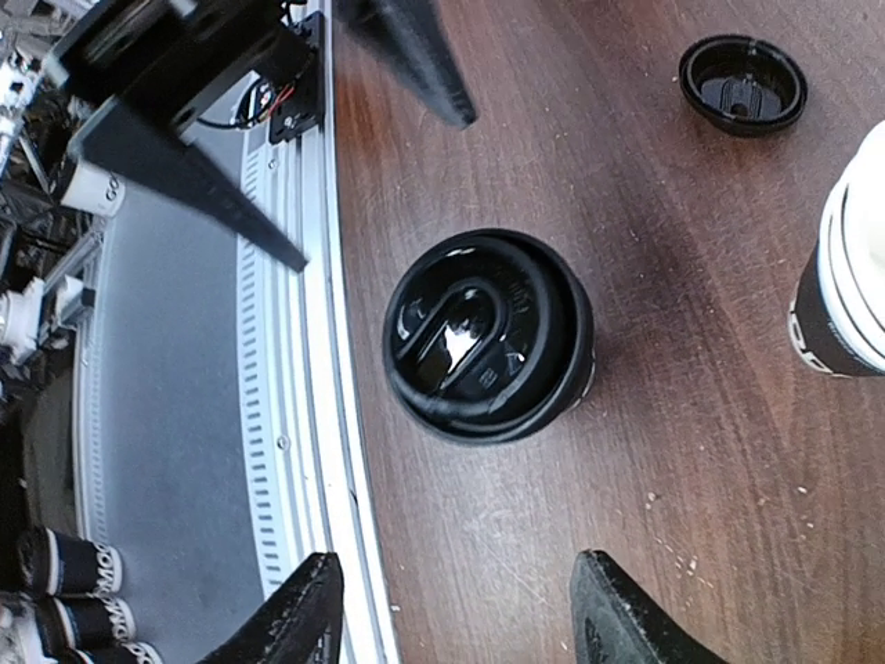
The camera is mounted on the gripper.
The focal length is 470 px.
For my lab report, what is the width of the cup? I need it in cm. A rough figure will do.
8 centimetres
Depth estimate for the cup, please. I need it in cm. A rough figure will do.
17 centimetres
